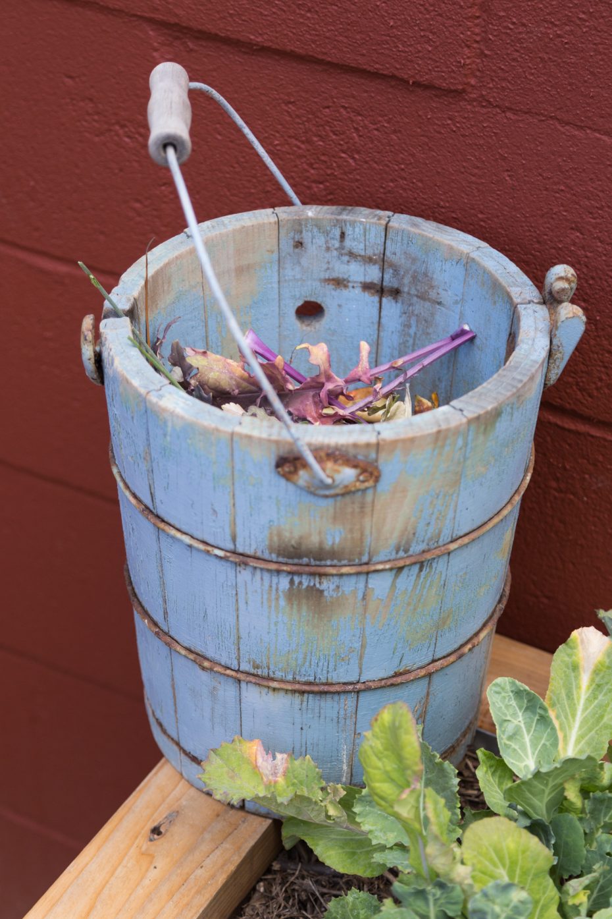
[INFO] length estimate for the bucket rim: 27.6 cm.
[INFO] true width of the wooden handle grip: 2.6 cm.
[INFO] breadth of the blue wooden bucket: 26.4 cm.
